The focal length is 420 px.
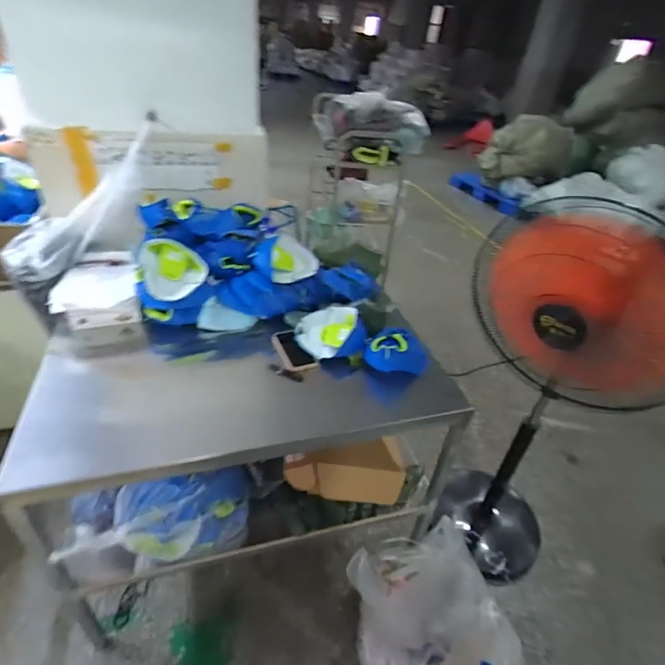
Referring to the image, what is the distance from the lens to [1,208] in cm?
149.3

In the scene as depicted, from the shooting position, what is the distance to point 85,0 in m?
1.21

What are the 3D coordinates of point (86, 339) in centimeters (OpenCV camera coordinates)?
(-69.8, 1.9, 118.6)

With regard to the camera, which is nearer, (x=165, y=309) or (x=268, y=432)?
(x=165, y=309)

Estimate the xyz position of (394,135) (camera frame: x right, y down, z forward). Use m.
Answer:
(0.262, -0.834, 1.773)

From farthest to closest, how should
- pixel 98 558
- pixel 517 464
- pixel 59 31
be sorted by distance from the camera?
pixel 517 464, pixel 59 31, pixel 98 558

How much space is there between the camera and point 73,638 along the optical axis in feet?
3.89

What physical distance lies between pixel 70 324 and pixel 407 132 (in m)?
1.51

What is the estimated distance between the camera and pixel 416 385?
1311 millimetres

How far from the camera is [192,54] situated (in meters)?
1.30

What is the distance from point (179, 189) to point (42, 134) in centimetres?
37.0

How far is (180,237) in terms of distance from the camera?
1.27 metres

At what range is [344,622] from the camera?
1.23 m

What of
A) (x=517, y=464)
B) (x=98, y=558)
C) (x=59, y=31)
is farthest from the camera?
(x=517, y=464)

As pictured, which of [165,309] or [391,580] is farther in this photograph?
[391,580]

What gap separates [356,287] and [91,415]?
93.5 centimetres

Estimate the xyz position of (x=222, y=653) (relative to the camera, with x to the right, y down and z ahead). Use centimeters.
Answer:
(-31.1, 90.7, 118.2)

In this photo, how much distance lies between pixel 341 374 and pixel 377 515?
428 mm

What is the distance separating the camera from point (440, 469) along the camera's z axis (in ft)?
4.08

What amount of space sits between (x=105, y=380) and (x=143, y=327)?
0.27 metres

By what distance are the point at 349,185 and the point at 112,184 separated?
1.04 meters

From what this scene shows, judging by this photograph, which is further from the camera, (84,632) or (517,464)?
(517,464)

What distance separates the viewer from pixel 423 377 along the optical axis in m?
1.27
